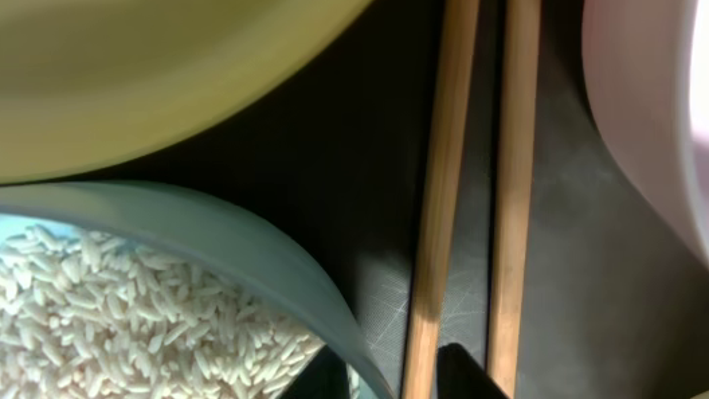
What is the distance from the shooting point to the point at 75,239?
3.61 inches

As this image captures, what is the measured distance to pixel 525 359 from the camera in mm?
119

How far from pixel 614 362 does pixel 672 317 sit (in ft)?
0.067

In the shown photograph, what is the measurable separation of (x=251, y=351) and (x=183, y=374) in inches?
0.60

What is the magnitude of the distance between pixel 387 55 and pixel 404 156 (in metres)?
0.022

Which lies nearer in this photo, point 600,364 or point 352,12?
point 352,12

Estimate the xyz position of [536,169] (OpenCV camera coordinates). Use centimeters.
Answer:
(4.4, -0.7, 10.1)

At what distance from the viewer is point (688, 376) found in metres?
0.123

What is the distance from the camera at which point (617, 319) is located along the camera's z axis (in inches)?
4.55

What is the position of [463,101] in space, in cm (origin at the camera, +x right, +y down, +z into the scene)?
(2.4, -2.1, 9.5)

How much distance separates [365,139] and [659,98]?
0.057 m

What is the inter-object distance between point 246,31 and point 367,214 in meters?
0.047

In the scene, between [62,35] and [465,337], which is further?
[465,337]

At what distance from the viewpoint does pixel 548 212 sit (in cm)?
10.5

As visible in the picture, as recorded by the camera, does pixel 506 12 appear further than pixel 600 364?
No

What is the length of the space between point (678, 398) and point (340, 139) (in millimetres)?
131

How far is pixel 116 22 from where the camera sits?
0.085 meters

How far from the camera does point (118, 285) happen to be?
0.091m

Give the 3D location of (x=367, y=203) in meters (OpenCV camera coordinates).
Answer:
(0.003, 0.001, 0.104)

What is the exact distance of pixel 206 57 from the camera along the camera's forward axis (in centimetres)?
9.0

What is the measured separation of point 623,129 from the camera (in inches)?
2.99
